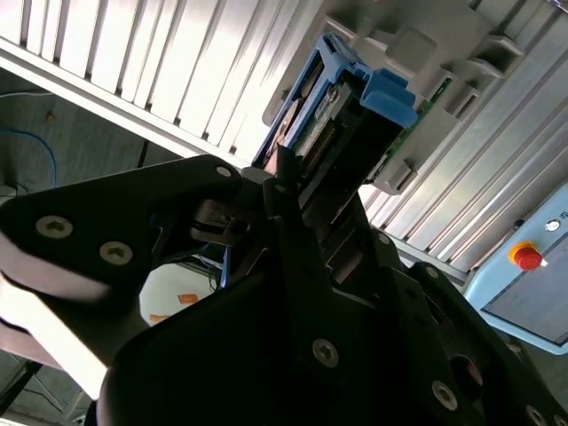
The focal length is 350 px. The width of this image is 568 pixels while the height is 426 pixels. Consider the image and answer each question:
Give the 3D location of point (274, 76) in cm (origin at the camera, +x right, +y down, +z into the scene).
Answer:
(-1.0, -15.8, 41.4)

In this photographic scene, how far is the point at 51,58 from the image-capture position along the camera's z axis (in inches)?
16.62

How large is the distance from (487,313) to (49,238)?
0.588 m

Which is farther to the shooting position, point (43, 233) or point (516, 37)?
point (516, 37)

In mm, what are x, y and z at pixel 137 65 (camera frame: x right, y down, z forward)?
(-175, -175, 419)

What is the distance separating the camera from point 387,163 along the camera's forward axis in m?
0.441

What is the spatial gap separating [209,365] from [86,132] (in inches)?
58.90

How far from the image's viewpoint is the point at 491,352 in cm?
9.5

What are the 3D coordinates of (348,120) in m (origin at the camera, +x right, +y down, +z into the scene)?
(0.025, -0.034, 0.132)

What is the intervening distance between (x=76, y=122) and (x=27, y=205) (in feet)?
4.820

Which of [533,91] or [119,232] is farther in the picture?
[533,91]

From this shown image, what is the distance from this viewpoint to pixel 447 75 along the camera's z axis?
0.369 m

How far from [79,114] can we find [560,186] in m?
1.431

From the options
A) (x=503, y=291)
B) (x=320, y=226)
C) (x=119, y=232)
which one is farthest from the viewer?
(x=503, y=291)

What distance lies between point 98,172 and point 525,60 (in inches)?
56.69

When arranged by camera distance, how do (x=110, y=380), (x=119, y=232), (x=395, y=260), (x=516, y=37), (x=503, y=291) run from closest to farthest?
(x=110, y=380)
(x=119, y=232)
(x=395, y=260)
(x=516, y=37)
(x=503, y=291)

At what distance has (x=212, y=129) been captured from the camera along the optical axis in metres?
0.452

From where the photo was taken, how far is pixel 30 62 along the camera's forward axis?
42.7cm

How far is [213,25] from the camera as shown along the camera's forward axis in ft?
1.280

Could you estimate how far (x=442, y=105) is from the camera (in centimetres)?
40.4

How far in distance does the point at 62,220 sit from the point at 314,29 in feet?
1.238

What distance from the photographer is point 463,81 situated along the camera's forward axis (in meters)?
0.389

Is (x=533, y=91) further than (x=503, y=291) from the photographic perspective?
No
